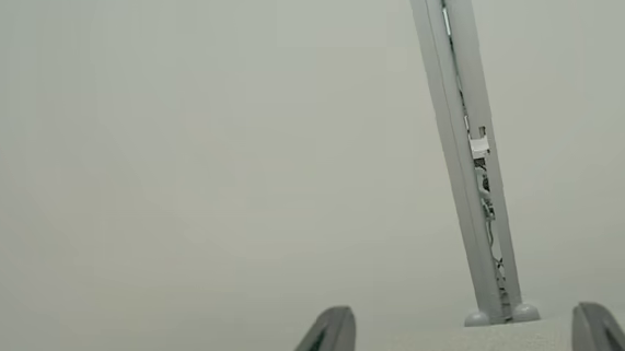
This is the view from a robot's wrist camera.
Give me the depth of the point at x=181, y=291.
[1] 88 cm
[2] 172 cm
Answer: 1
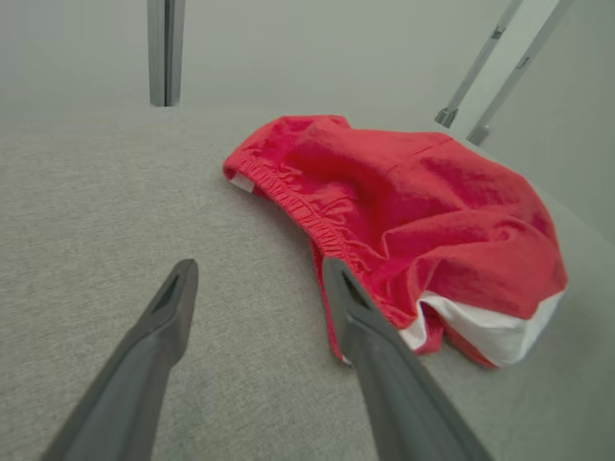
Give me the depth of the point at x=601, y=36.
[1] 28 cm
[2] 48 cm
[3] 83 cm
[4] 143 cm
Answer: 3
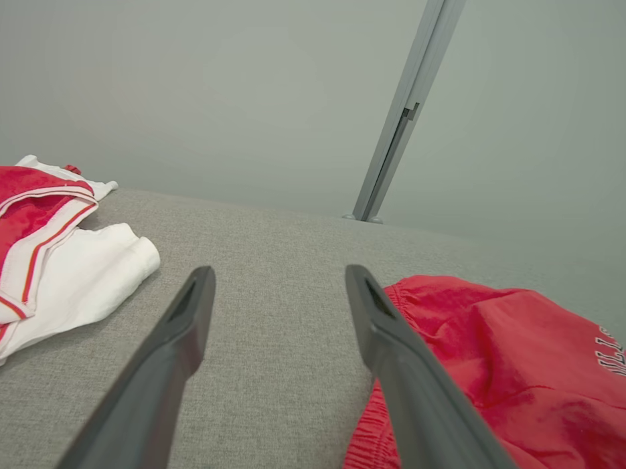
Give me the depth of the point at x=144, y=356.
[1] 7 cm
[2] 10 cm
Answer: 1
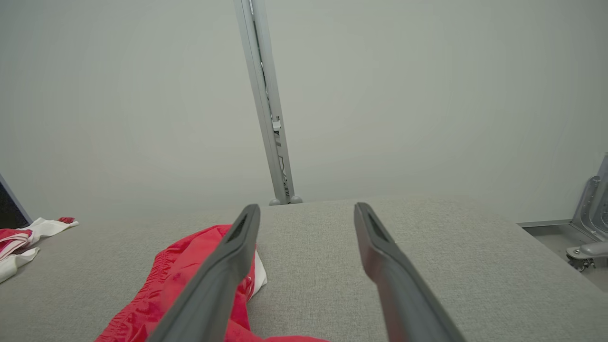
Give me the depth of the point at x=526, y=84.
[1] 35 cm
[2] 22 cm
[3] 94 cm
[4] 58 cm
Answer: 4
